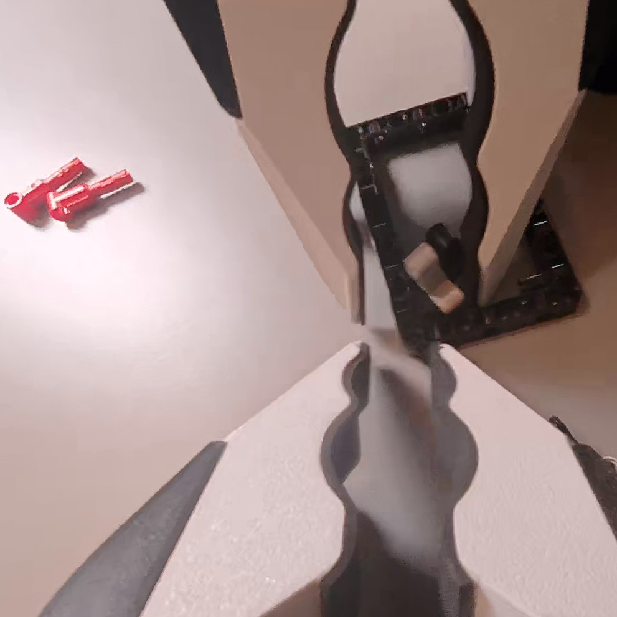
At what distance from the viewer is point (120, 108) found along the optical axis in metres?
0.238

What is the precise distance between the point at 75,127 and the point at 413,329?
0.549ft

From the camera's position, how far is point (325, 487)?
82 millimetres

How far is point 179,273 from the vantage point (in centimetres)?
19.4

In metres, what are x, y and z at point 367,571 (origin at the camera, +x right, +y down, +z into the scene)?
(0.017, 0.074, 0.129)

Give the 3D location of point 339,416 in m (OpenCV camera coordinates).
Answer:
(0.007, 0.023, 0.101)

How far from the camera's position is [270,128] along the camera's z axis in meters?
0.120

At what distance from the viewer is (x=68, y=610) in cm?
6.7

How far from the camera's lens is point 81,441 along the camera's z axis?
17.4 centimetres

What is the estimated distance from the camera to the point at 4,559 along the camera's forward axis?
6.39 inches

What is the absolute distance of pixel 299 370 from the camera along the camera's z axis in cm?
16.4

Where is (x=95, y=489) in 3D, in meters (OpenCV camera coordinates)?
(-0.065, 0.058, 0.165)

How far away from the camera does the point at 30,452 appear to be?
177mm
